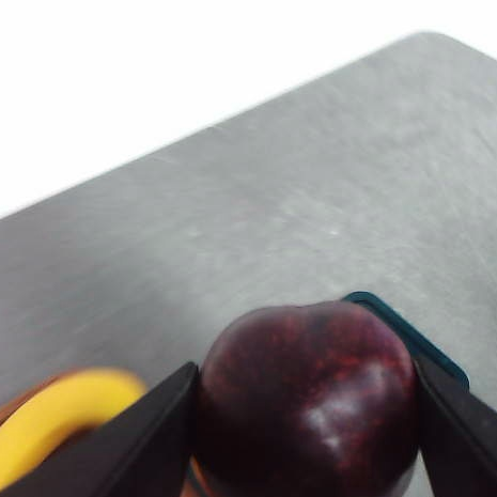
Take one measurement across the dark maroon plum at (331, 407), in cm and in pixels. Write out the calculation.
Real size ≈ 4.7 cm
Opposite edges: (198, 407), (414, 407)
Apparent size = 414 − 198 = 216 px
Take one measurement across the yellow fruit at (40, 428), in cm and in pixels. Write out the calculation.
Real size ≈ 4.0 cm
Opposite edges: (24, 404), (54, 449)
Apparent size = √((54 − 24)² + (449 − 404)²) = 54 px
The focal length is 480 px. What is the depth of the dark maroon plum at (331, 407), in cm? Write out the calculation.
Depth = focal length × real size / apparent size = 480 × 4.7 / 216 = 10.4 cm
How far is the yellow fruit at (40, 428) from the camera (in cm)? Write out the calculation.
Depth = focal length × real size / apparent size = 480 × 4.0 / 54 = 35.6 cm
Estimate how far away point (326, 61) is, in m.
0.819
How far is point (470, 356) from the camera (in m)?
0.512
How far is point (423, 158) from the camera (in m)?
0.711
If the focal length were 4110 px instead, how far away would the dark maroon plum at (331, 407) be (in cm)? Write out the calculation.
Depth = focal length × real size / apparent size = 4110 × 4.7 / 216 = 89.4 cm
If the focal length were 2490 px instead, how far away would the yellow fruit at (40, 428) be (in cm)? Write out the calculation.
Depth = focal length × real size / apparent size = 2490 × 4.0 / 54 = 184.4 cm
